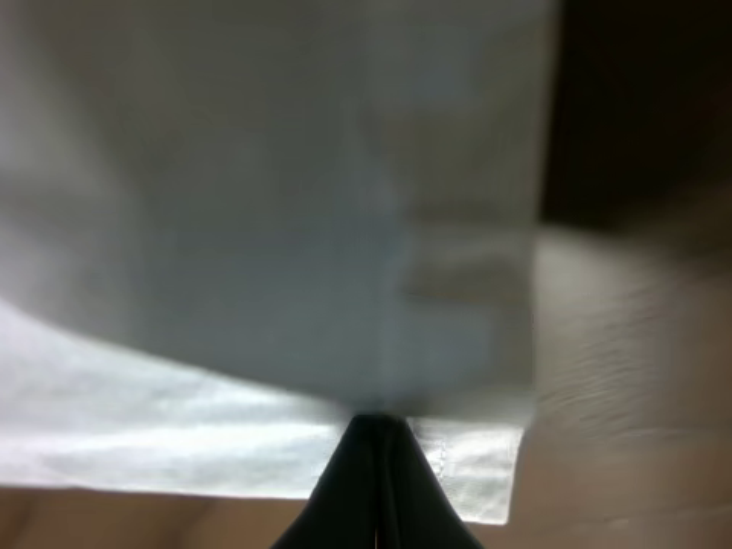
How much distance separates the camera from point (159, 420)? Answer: 9.8 cm
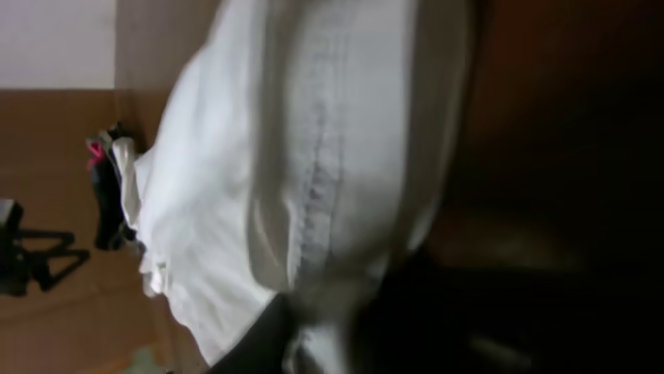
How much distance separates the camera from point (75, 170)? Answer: 91.7 cm
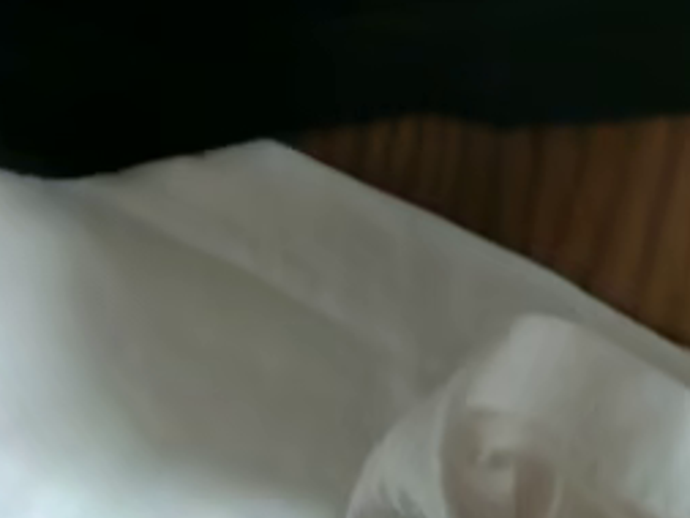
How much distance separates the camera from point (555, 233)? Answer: 11.5 cm
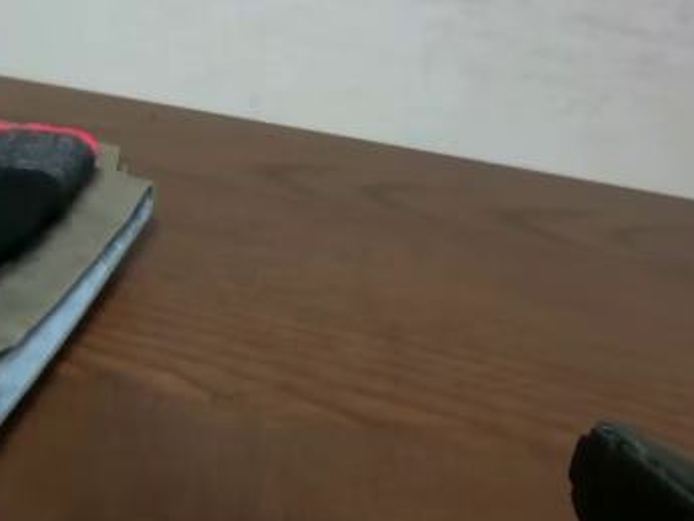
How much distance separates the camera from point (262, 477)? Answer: 29.2 cm
